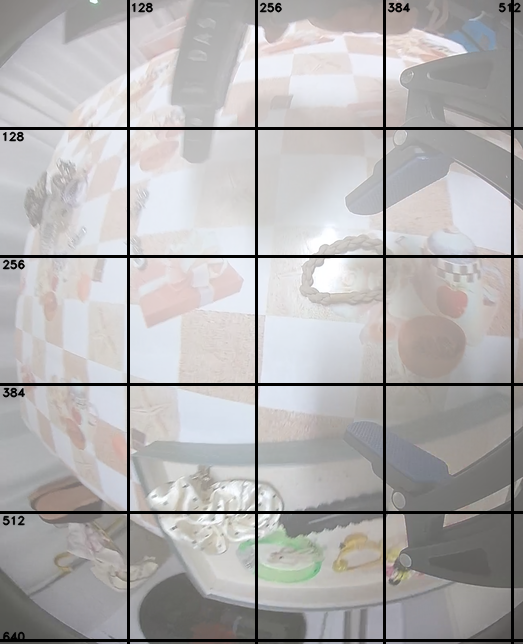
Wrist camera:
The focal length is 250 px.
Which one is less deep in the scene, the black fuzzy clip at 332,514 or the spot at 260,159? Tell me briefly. The black fuzzy clip at 332,514, it seems.
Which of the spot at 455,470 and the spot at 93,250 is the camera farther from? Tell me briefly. It would be the spot at 93,250.
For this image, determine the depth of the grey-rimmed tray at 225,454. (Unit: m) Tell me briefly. It's about 0.150 m away.
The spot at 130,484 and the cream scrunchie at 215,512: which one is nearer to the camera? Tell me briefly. The cream scrunchie at 215,512 is nearer.
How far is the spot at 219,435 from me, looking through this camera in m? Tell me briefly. Roughly 0.173 m.
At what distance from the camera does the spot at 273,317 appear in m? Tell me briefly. I'd estimate 0.166 m.
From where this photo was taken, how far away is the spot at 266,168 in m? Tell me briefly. Around 0.170 m.
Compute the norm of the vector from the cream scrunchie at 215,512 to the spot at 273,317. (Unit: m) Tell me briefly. It's about 0.145 m.
